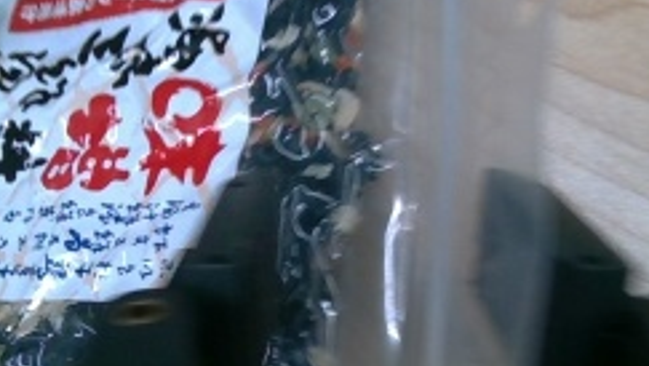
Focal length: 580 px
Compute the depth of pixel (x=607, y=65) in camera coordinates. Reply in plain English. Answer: I'd say 0.137 m.
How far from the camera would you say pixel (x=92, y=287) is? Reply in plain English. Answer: The camera is 0.122 m from pixel (x=92, y=287).
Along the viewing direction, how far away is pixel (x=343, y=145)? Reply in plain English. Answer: Pixel (x=343, y=145) sits about 0.115 m away.
